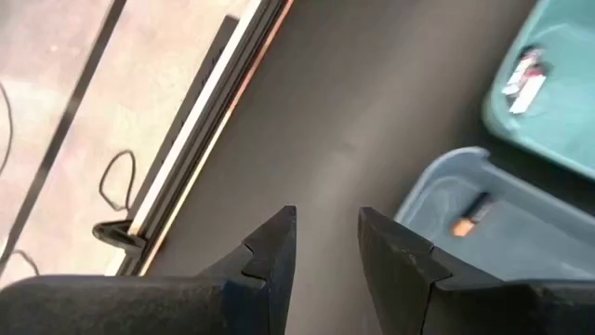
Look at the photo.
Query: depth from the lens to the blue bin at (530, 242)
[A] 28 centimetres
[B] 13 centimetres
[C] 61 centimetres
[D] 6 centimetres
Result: [A]
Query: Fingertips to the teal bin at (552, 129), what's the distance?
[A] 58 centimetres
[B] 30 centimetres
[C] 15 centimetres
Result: [B]
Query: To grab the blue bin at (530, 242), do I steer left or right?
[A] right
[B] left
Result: [A]
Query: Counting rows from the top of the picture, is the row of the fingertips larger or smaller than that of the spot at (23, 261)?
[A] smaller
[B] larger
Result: [A]
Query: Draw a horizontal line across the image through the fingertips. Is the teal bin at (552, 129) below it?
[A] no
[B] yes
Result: [A]
